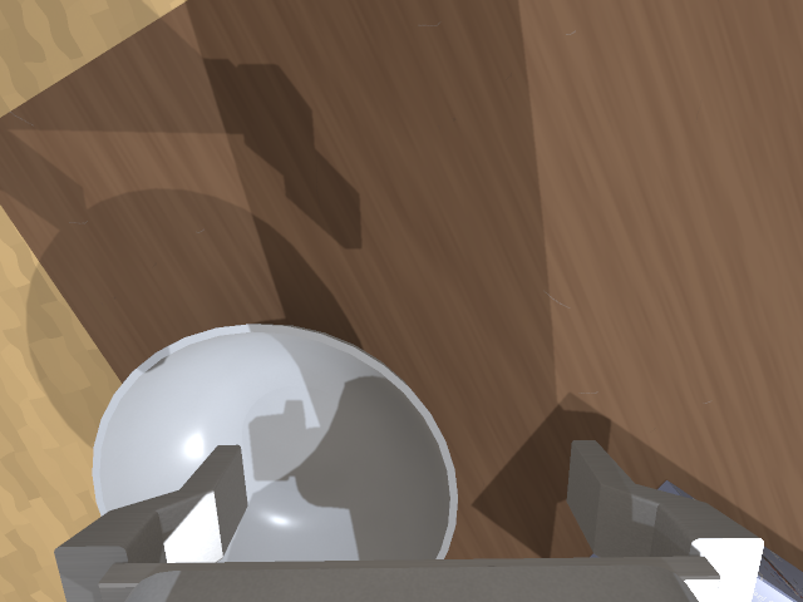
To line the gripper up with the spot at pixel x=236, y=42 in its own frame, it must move 14.3 cm up.
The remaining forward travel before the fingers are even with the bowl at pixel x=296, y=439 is 7.3 cm.
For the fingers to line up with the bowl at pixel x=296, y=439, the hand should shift 5.3 cm to the left.
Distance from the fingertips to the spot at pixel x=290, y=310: 9.9 cm.
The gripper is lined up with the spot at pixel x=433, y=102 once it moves 1.1 cm to the right and 12.0 cm up.
